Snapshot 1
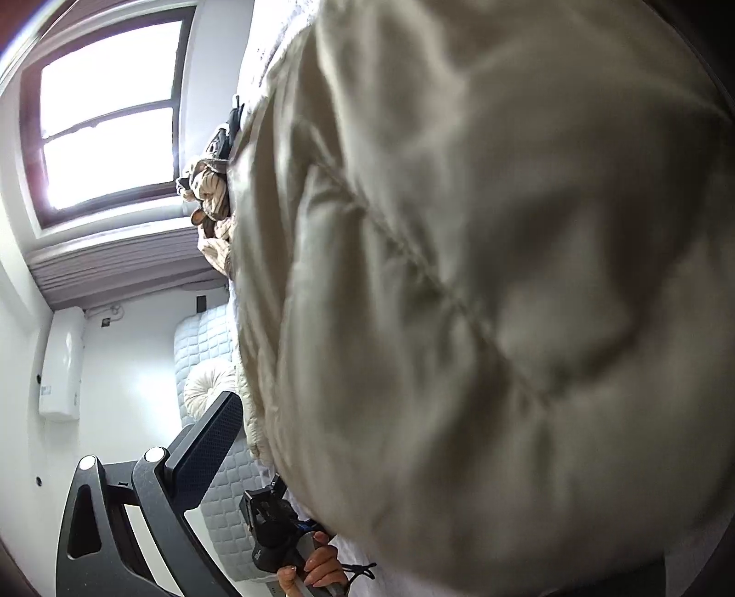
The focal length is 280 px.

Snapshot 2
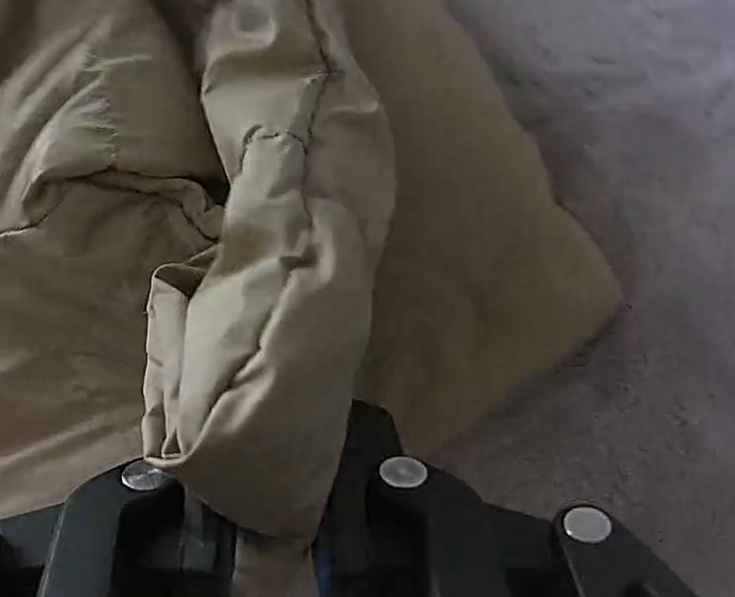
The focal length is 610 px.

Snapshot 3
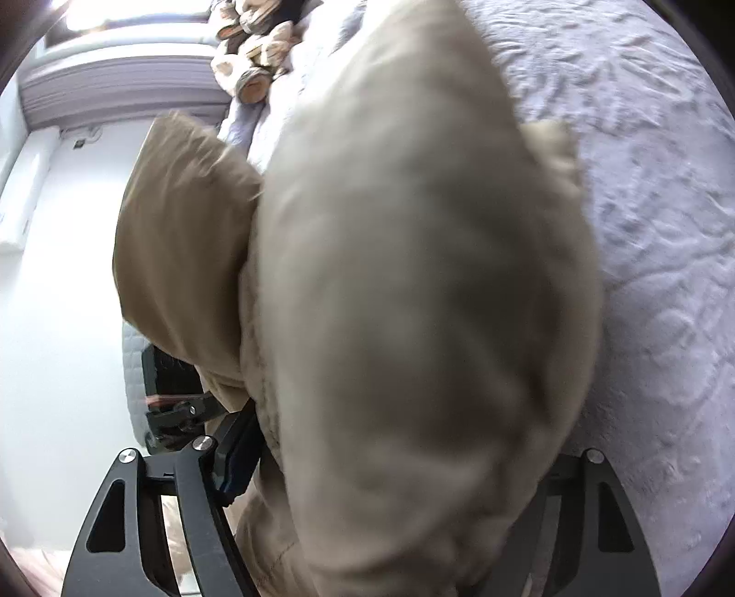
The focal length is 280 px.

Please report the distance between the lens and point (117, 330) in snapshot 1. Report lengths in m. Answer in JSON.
{"value_m": 1.66}
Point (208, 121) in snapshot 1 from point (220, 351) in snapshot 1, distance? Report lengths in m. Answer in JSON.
{"value_m": 1.51}
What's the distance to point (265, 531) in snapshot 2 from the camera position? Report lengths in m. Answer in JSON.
{"value_m": 0.08}
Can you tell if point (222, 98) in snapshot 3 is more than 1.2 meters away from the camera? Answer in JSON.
{"value": true}
